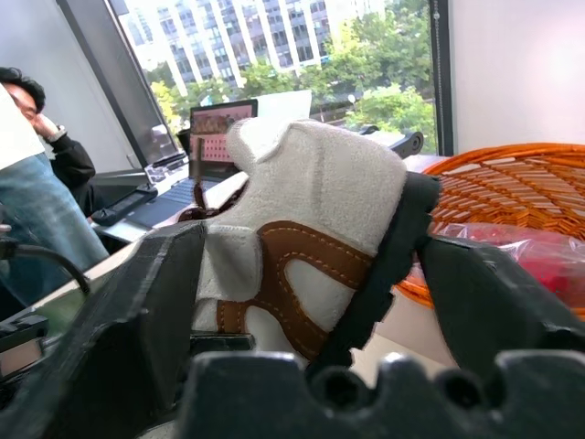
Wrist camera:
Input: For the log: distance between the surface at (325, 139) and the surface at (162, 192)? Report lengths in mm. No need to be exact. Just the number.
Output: 963
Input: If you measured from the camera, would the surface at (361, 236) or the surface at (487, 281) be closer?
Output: surface at (487, 281)
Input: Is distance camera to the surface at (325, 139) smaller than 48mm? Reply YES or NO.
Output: NO.
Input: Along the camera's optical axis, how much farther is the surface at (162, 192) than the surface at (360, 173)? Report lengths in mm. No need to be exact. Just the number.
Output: 895
